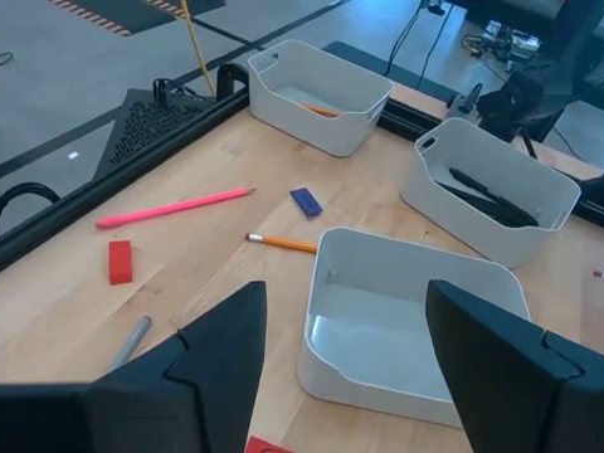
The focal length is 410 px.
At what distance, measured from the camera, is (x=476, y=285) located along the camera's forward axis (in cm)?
40.7

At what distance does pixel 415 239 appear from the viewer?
511mm

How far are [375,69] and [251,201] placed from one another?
269.2cm

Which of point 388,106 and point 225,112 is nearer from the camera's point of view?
point 225,112

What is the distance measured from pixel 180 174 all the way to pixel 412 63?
2.962 meters

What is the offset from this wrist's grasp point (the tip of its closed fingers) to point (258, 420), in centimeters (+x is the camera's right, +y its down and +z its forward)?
(-4.8, 13.9, 22.3)

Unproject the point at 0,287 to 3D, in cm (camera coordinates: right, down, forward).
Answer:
(-27.5, 5.6, 37.4)

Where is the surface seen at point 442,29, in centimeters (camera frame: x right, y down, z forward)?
(124.9, -175.2, 358.8)

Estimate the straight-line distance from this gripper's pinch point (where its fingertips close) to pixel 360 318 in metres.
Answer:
0.316

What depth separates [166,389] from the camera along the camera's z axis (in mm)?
54

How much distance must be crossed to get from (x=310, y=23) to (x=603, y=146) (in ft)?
7.566

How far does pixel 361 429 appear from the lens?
1.117 feet

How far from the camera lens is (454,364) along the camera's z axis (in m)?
0.089

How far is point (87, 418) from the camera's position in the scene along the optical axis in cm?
3.6

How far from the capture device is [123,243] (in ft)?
1.386

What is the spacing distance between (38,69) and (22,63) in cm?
9.9

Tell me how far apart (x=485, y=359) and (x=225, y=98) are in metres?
0.615

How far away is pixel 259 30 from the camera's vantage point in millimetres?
3040

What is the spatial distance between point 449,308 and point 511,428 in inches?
1.09

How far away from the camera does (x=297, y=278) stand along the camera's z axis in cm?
43.9

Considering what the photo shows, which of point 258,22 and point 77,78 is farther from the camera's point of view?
point 258,22

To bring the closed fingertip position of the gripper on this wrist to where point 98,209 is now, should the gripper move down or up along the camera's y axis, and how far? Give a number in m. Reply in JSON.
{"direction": "up", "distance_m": 0.039}

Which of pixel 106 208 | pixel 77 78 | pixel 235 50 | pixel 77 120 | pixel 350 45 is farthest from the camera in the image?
pixel 350 45

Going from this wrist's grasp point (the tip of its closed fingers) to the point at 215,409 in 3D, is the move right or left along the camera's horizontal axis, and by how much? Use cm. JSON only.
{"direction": "left", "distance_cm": 2.7}

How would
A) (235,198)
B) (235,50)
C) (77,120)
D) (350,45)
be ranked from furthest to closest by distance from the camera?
(350,45) → (235,50) → (77,120) → (235,198)

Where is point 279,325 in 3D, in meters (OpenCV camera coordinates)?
(-0.021, 0.096, 0.397)

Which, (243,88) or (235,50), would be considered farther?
(235,50)
